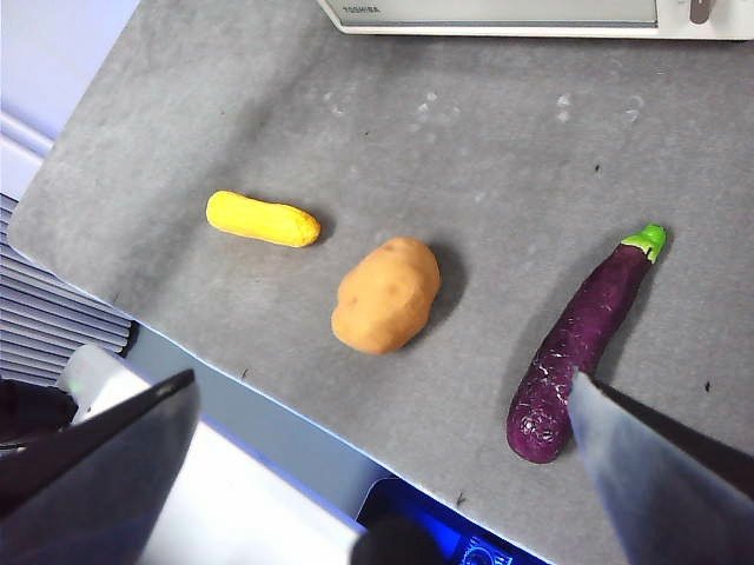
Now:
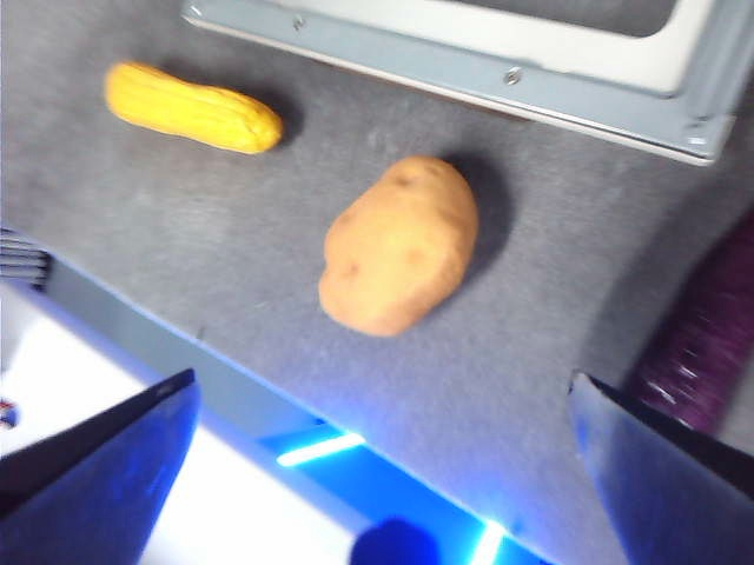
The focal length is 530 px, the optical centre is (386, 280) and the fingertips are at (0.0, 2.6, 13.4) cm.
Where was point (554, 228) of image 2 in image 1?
[491, 288]
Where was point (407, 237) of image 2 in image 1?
[388, 278]
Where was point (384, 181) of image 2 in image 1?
[379, 249]
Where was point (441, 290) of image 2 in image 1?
[411, 317]
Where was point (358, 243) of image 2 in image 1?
[358, 283]
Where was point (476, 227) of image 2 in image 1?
[438, 282]
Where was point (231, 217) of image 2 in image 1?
[278, 291]
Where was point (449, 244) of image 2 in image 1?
[416, 284]
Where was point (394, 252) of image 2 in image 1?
[380, 287]
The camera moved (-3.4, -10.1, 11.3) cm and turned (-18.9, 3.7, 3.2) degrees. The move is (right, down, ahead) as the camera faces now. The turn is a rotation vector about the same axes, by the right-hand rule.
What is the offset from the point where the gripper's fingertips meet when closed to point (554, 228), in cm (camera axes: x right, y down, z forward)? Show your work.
In image 1: (491, 288)
Lens distortion: small
With the camera's turn undone = (491, 288) rotated by (18.9, -3.7, -3.2) degrees = (455, 103)
Shift in y = 103 − 228 = -125 px
Pixels from centre = 103 − 280 = -177 px
Depth = (focal length × move down − pixels from centre × move ahead) / shift = (530 × (-10.1) − (-177) × 11.3) / (-125) = (-5353 − (-2000.1)) / (-125) = -3352.9 / (-125) = 26.8 cm
Right of the camera = (x − centre x) × depth / focal length = (554 − 386) × 26.8 / 530 = 8.5 cm
Down from the camera = (y − centre y) × depth / focal length = (228 − 280) × 26.8 / 530 = -2.6 cm
Offset = (right, down, depth) − fingertips = (8.5, -2.6, 26.8) − (0.0, 2.6, 13.4) = (8.5, -5.2, 13.4) cm
Would closing now pinch that exact spot? no
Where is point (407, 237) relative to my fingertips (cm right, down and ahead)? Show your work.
In image 1: (388, 278)
Lens distortion: small
With the camera's turn undone = (388, 278) rotated by (18.9, -3.7, -3.2) degrees = (347, 97)
Shift in y = 97 − 237 = -140 px
Pixels from centre = 97 − 280 = -183 px
Depth = (focal length × move down − pixels from centre × move ahead) / shift = (530 × (-10.1) − (-183) × 11.3) / (-140) = (-5353 − (-2067.9)) / (-140) = -3285.1 / (-140) = 23.5 cm
Right of the camera = (x − centre x) × depth / focal length = (407 − 386) × 23.5 / 530 = 0.9 cm
Down from the camera = (y − centre y) × depth / focal length = (237 − 280) × 23.5 / 530 = -1.9 cm
Offset = (right, down, depth) − fingertips = (0.9, -1.9, 23.5) − (0.0, 2.6, 13.4) = (0.9, -4.5, 10.1) cm
Would closing now pinch that exact spot? no
